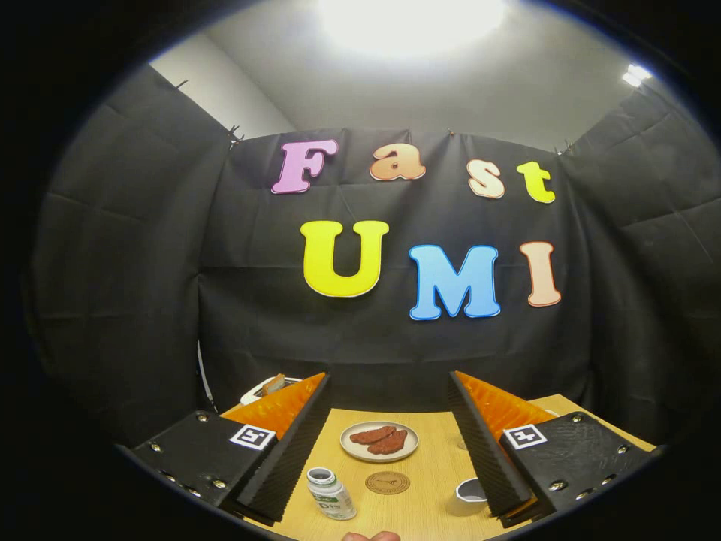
[INFO] distance between the surface at 434,463 and the surface at 529,185: 1270 mm
[INFO] range the surface at 381,291 to the surface at 191,228: 852 mm
[INFO] deeper of the surface at 434,463 and the surface at 381,291: the surface at 381,291
[INFO] the surface at 278,282 depth: 852 mm
